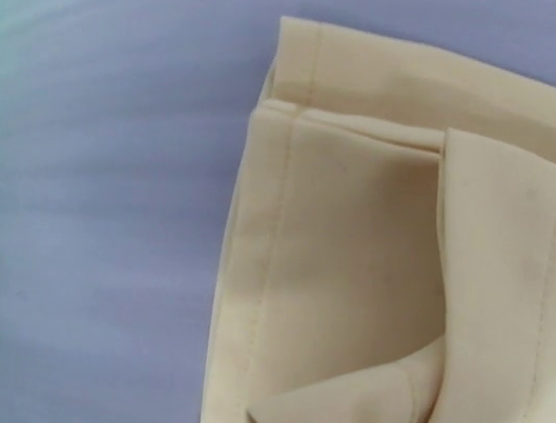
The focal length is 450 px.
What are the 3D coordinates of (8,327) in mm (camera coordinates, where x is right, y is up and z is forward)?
(-140, -54, 187)

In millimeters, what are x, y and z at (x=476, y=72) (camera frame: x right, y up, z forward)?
(73, 55, 149)

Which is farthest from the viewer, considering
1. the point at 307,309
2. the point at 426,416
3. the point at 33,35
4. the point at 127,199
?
the point at 33,35

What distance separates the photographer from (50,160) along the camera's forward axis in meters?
0.189

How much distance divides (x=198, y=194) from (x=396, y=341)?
92mm

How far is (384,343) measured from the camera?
14.4cm

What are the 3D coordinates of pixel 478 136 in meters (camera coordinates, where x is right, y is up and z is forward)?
(0.066, 0.027, 0.137)

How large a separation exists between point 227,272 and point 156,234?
0.117 ft

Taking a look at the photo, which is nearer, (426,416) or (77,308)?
(426,416)

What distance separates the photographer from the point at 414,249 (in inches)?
5.70

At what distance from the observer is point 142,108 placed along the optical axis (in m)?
0.181

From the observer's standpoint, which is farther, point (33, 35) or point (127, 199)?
point (33, 35)

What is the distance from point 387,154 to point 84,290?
13.7 cm

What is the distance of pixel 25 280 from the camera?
186 millimetres

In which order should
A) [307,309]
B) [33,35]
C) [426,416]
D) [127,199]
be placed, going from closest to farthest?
[426,416] < [307,309] < [127,199] < [33,35]

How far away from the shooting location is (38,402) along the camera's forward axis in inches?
7.07

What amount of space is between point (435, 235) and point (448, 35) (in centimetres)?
8.3

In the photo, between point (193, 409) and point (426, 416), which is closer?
point (426, 416)

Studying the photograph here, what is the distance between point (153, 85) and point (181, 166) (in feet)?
0.133

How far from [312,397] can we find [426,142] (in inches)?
3.66

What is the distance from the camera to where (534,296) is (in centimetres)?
12.9

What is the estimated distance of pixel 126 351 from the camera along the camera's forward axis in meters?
0.171

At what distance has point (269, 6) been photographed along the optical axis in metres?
0.174
